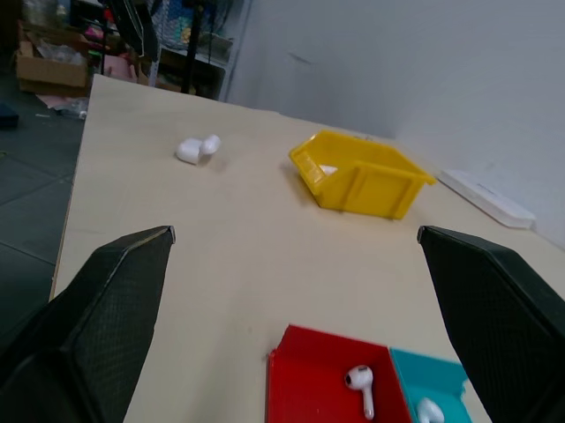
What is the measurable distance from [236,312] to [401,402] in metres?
0.126

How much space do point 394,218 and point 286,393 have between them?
1.167ft

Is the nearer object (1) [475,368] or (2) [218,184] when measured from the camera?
(1) [475,368]

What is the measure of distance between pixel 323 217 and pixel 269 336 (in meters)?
0.225

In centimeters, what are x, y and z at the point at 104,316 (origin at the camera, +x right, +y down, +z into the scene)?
(-3.0, 1.9, 6.1)

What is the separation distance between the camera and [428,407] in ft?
0.753

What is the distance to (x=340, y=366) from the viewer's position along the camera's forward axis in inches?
9.50

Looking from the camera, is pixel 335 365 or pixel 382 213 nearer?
pixel 335 365

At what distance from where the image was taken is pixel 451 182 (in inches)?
30.78

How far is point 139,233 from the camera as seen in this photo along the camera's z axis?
0.304 ft

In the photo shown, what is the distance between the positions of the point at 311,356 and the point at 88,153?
33.0 centimetres

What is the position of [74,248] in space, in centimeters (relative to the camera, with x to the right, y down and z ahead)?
(-15.7, 3.0, 26.9)

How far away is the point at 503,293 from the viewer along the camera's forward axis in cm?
6.6

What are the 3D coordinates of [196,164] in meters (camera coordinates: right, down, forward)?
(-0.108, -0.062, 0.468)

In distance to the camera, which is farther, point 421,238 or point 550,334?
point 421,238

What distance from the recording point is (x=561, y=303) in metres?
0.061

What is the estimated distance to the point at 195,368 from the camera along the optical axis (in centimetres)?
21.5

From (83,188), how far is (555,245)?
82.6 cm

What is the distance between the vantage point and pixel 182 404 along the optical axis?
0.194m

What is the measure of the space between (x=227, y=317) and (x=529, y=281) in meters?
0.221

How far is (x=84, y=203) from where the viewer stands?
31.8 cm

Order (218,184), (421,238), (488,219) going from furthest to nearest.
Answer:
(488,219) > (218,184) > (421,238)

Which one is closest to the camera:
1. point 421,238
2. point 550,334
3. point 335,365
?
point 550,334
